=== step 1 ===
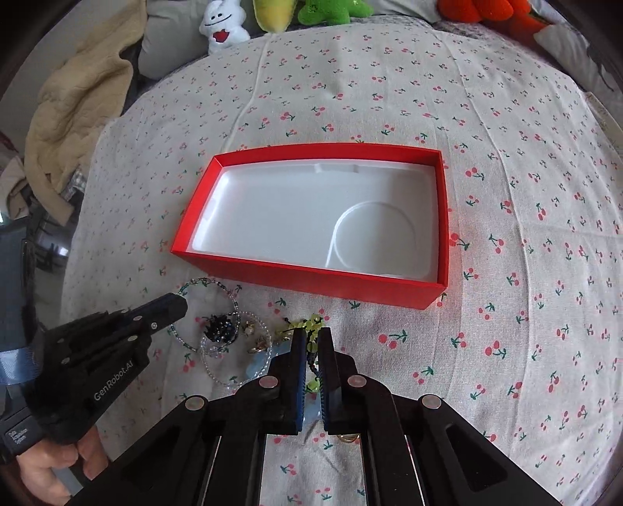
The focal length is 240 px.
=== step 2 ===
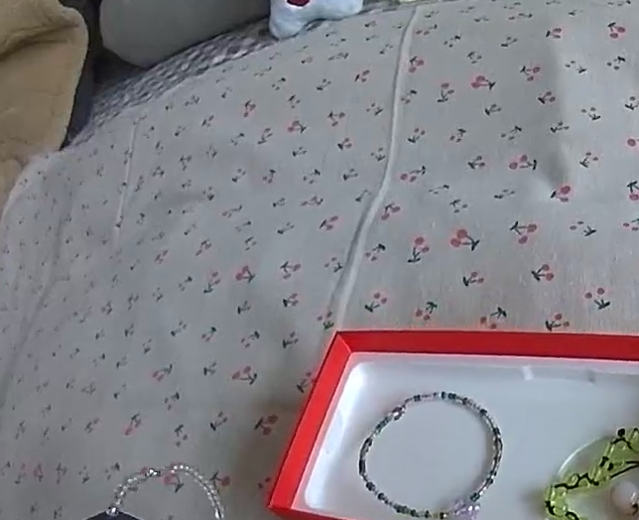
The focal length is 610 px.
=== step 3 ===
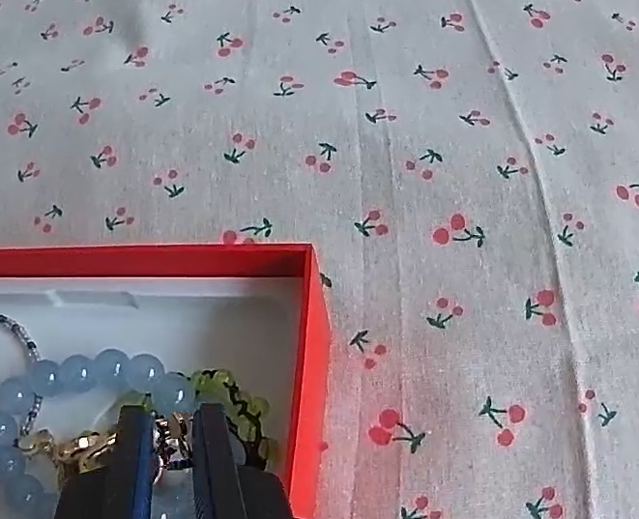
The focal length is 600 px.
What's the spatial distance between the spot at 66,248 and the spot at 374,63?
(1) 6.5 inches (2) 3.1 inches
(1)

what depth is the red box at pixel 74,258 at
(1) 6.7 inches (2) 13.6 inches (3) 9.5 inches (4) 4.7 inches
(1)

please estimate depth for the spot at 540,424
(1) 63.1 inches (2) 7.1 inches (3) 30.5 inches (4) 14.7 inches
(2)

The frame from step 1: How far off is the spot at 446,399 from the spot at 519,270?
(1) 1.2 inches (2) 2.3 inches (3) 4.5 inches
(3)

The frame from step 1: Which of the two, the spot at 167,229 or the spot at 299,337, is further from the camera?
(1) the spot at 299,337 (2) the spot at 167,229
(2)

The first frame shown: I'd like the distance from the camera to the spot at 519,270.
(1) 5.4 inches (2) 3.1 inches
(1)

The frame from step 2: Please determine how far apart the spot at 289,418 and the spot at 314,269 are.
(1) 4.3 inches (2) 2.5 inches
(1)

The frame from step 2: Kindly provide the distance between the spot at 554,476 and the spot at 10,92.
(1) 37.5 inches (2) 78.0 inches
(1)

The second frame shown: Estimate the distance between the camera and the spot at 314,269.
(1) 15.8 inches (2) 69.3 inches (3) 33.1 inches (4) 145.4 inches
(1)

